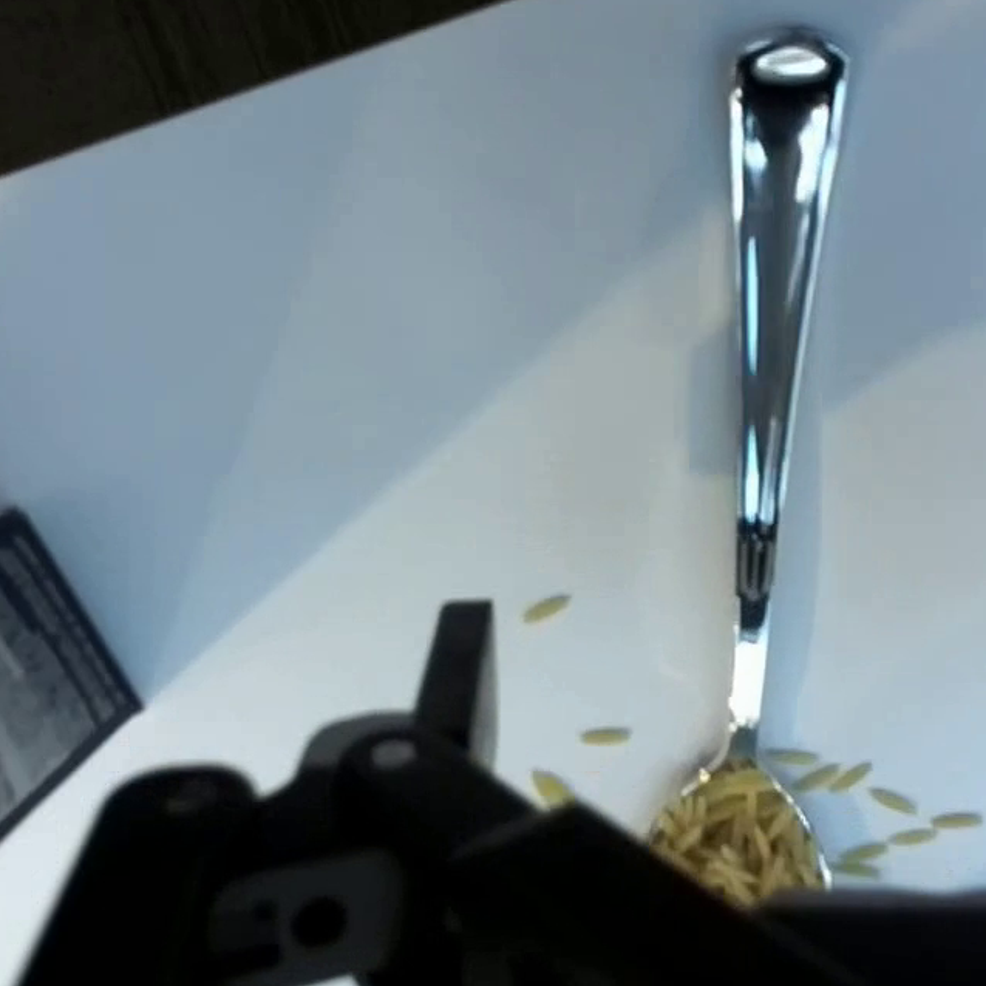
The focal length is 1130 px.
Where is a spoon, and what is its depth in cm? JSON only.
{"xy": [792, 68], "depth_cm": 16.7}
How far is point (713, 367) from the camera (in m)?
0.18
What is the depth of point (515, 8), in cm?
17.0
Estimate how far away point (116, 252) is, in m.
0.19
